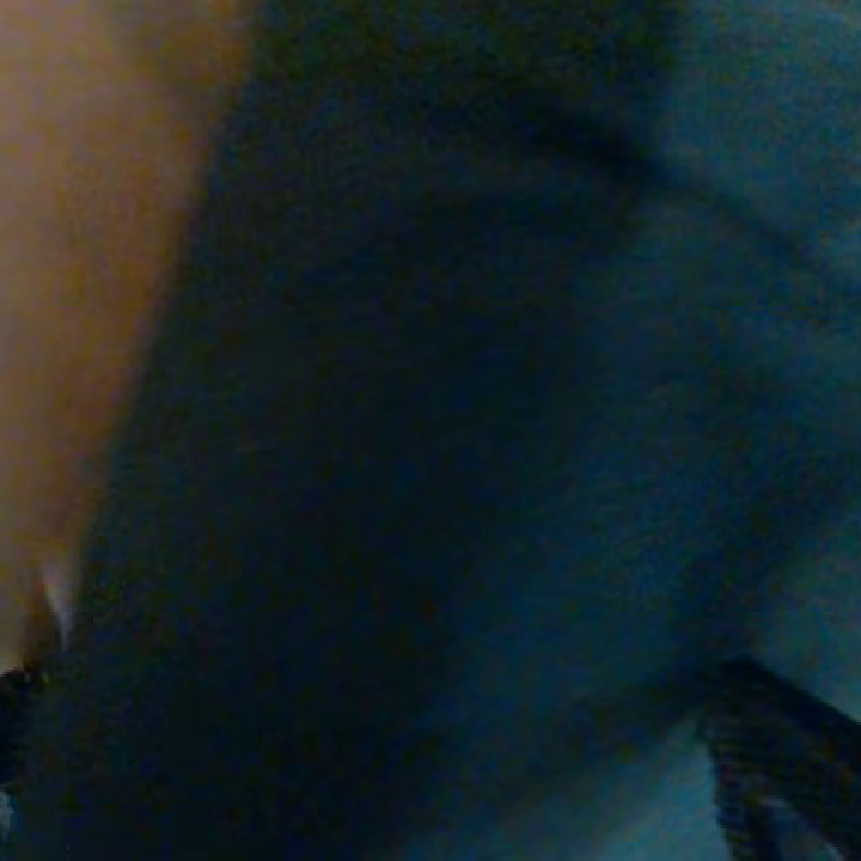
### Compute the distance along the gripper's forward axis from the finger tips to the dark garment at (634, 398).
About 0.027 m.

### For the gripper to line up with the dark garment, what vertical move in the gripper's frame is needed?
It's 0.029 m up.

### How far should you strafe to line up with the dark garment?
Something like 0.038 m right.

